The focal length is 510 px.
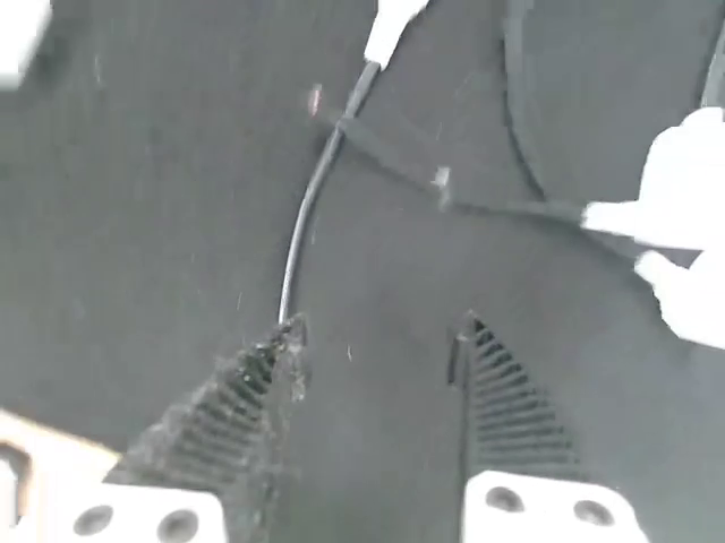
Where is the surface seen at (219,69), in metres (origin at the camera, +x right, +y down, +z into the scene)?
(-0.046, -0.066, 0.175)

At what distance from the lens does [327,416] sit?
0.673ft

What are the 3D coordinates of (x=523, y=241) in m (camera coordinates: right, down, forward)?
(0.072, -0.010, 0.220)

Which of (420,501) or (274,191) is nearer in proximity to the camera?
(274,191)

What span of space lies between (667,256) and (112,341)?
0.795 ft

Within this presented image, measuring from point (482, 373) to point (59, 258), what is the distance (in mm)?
142

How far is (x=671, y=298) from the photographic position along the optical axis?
240mm

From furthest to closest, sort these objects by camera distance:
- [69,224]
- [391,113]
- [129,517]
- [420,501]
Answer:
[420,501]
[391,113]
[69,224]
[129,517]

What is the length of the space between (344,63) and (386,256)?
73 mm

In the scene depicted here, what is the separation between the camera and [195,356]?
0.187m

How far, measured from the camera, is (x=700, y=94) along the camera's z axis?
23.8cm

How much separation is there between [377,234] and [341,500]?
0.111 m

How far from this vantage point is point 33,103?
6.34 inches

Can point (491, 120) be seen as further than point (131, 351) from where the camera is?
Yes

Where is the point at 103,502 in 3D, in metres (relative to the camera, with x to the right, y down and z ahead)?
(-0.035, 0.033, 0.072)

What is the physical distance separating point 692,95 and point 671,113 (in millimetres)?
15

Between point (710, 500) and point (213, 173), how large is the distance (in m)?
0.306

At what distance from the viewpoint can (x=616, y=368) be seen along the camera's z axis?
245mm

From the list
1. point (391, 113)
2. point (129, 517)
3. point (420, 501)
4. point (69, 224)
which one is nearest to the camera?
point (129, 517)

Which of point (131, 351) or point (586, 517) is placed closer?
point (586, 517)

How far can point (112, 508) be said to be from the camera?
72mm

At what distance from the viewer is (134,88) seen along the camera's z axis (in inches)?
6.63

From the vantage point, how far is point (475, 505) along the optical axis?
0.238 feet
